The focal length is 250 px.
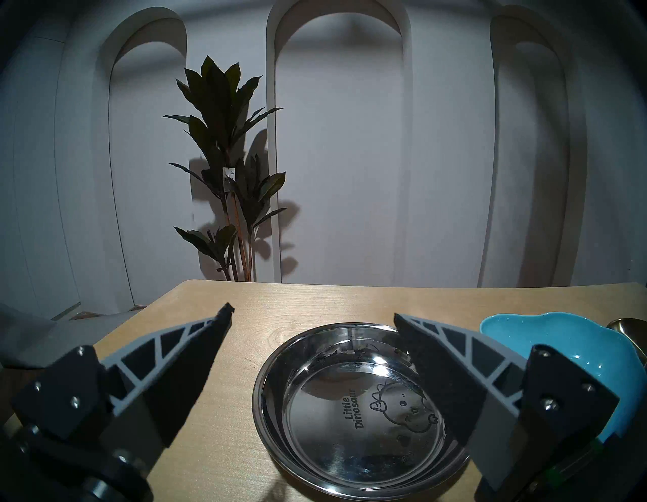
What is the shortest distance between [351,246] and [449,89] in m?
1.085

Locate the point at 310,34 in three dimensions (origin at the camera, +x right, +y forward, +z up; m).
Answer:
(-0.053, 1.334, 1.317)

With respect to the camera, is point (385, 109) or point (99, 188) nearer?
point (385, 109)

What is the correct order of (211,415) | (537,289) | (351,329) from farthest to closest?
(537,289), (351,329), (211,415)

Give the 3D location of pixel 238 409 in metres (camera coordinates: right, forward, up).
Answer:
(-0.080, 0.225, -0.157)

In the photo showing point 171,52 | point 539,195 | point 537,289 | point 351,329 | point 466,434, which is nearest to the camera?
point 466,434

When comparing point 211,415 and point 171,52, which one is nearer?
point 211,415

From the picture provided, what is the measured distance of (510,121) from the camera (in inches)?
54.45

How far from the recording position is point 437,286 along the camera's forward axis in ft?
4.903

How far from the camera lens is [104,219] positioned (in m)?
1.599

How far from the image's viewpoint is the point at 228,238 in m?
1.183

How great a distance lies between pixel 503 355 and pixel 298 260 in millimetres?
1664

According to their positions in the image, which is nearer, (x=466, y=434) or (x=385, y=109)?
(x=466, y=434)

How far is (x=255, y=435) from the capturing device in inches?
7.79

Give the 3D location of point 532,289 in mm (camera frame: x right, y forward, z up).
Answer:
(444, 450, -84)

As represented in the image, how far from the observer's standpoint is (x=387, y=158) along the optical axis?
149.7 centimetres

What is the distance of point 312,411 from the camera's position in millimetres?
223

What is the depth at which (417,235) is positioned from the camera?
4.676 ft

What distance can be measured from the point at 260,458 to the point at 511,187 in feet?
6.456

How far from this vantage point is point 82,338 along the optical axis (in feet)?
4.719

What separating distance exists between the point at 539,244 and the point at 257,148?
6.697 ft

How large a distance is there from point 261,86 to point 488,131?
4.241 ft

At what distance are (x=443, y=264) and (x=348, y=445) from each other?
1468 mm
